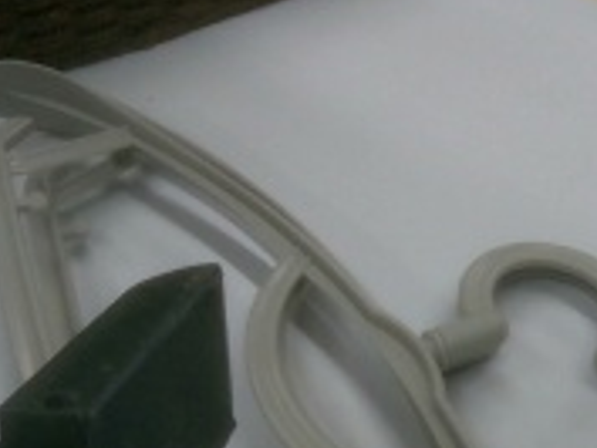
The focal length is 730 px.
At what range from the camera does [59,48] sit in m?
0.40

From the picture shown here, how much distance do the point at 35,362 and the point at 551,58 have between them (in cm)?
29.8

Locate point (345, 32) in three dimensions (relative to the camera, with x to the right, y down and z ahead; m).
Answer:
(0.029, -0.111, 0.430)

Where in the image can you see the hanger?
[463, 341]

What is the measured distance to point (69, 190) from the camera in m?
0.31

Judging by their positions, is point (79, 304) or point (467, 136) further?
point (467, 136)

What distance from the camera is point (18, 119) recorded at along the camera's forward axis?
0.32 metres

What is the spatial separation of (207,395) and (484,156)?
10.12 inches

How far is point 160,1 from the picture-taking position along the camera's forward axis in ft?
1.38

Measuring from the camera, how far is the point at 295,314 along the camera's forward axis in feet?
0.85

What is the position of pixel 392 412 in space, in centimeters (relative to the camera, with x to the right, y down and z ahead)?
(3.0, 5.9, 22.5)

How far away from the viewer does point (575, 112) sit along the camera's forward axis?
0.35m

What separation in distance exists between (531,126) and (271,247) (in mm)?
147

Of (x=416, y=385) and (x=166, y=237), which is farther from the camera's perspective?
(x=166, y=237)

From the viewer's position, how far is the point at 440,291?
0.26 m

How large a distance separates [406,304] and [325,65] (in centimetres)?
18.2

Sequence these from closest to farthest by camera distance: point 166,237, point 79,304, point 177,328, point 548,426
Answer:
point 177,328 < point 548,426 < point 79,304 < point 166,237

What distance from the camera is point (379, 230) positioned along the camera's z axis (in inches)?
11.51
